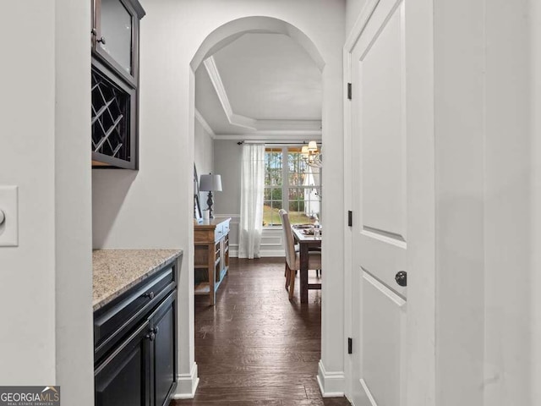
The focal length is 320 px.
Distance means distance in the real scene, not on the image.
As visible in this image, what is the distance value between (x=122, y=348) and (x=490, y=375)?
3.79ft

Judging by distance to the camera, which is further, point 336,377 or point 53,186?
point 336,377

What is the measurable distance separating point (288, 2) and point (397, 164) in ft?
4.47

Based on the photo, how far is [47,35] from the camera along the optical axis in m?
0.57

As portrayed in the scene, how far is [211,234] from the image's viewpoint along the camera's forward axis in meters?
3.80

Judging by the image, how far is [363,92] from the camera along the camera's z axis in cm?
172

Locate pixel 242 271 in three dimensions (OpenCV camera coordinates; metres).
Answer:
(-0.47, 1.14, 5.34)

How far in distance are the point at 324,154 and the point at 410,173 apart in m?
1.22

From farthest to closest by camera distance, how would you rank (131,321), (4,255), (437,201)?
(131,321)
(437,201)
(4,255)

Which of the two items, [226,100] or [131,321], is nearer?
[131,321]

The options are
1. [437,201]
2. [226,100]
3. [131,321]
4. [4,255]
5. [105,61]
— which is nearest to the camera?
[4,255]

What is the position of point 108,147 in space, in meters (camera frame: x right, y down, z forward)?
(-0.86, -0.29, 1.70)

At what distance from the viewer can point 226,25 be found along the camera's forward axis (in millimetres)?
2018

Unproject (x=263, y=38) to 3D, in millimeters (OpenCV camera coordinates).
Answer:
(-69, -1590, 3115)

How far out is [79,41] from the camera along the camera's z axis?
0.65 meters

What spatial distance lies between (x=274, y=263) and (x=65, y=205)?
558 centimetres

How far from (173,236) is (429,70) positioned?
164 centimetres

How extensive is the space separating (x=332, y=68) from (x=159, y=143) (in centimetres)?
117

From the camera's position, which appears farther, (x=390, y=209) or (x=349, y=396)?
(x=349, y=396)

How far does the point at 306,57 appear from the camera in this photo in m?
3.53

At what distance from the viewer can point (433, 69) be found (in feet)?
2.45

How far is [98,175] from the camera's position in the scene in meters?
1.97

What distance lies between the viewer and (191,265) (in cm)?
203
